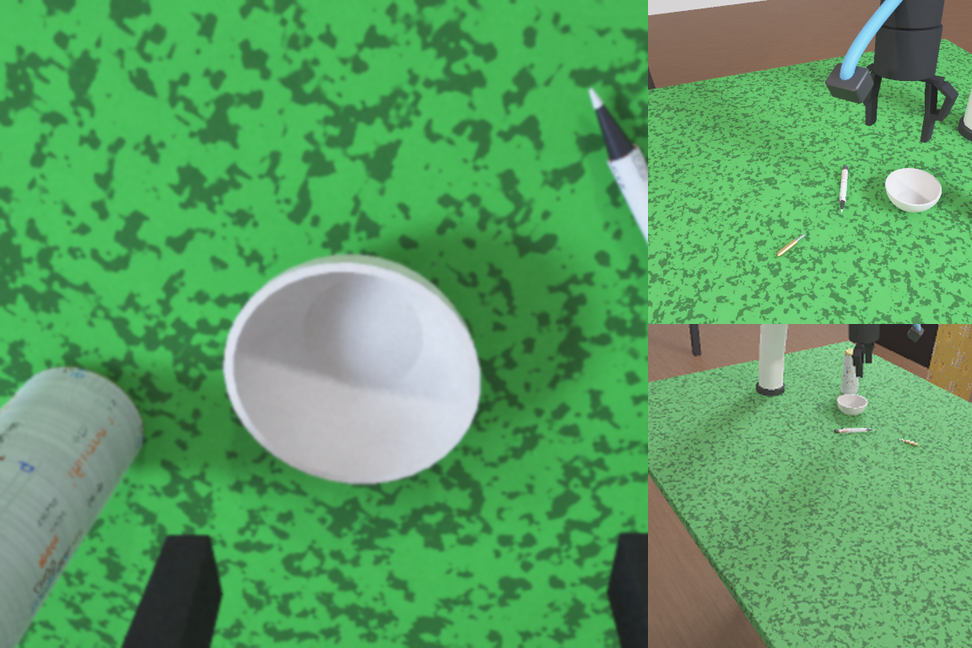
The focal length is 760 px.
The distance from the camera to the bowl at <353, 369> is 30 centimeters.
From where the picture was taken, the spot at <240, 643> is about 39 centimeters away.
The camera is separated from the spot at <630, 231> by 26 centimeters.
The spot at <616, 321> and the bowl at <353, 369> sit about 10 centimeters from each other.
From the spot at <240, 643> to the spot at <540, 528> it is 17 centimeters.
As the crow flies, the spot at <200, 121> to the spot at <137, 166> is 3 centimeters.
